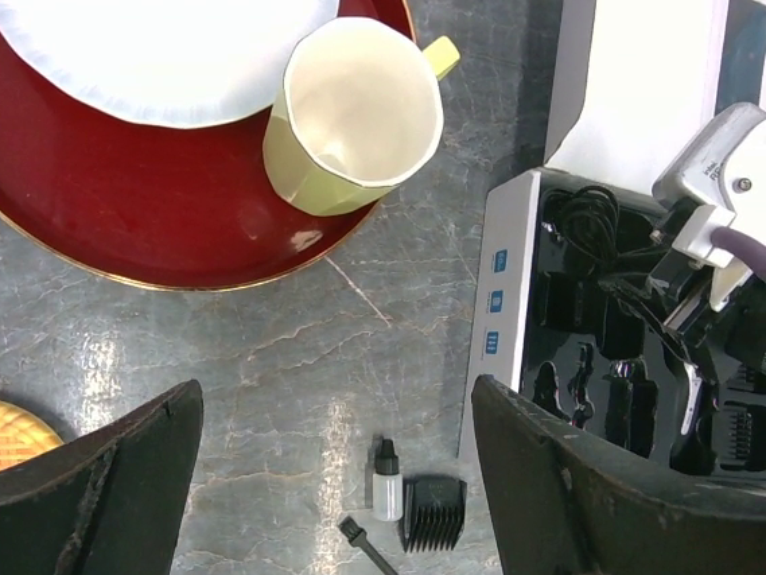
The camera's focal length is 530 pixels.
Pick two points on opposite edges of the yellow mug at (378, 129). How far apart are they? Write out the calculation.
Physical size ≈ 8.1 cm
Edge pixels: (278, 94), (435, 150)
Size in pixels = √((435 − 278)² + (150 − 94)²) = 167 px
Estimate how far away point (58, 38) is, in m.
0.286
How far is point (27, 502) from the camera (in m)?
0.068
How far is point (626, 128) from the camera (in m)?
0.367
